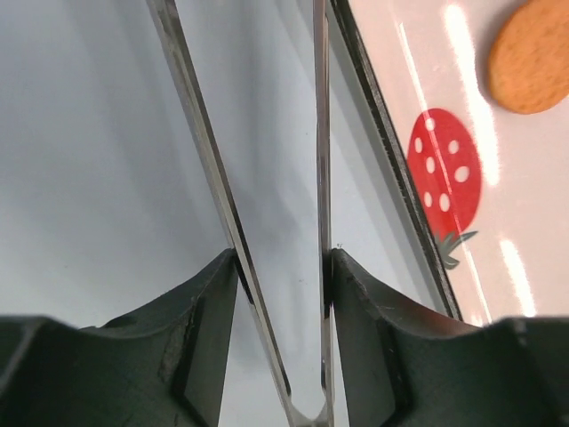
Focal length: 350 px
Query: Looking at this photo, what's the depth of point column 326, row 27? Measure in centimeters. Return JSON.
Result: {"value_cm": 13.3}
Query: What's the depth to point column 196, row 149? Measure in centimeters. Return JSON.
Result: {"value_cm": 15.0}
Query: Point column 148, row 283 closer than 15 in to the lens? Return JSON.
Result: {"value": true}
